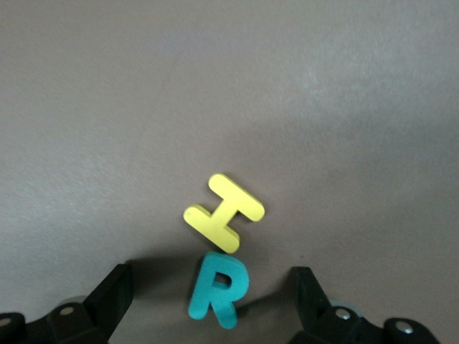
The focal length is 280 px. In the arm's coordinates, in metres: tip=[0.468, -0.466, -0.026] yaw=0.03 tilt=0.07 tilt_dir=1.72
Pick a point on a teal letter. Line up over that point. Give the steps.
Teal letter: at (212, 293)
Going straight down, the gripper lands at: (214, 280)
Gap right in the picture ≈ 0.001 m
Gap up in the picture ≈ 0.004 m
Picture right, in the arm's axes = (cos(yaw), sin(yaw)) = (cos(0.03), sin(0.03)) = (1.000, 0.030)
Picture up, in the arm's axes = (-sin(yaw), cos(yaw)) = (-0.030, 1.000)
Move = gap right · picture right + gap up · picture up = 0.001 · (1.000, 0.030) + 0.004 · (-0.030, 1.000) = (0.001, 0.004) m
New position = tip + move = (0.468, -0.466) + (0.001, 0.004) = (0.469, -0.462) m
Distance to move = √(0.001² + 0.004²) = 0.004 m
Lined up before the move (within 0.02 m)? 0.004 < 0.02, so yes
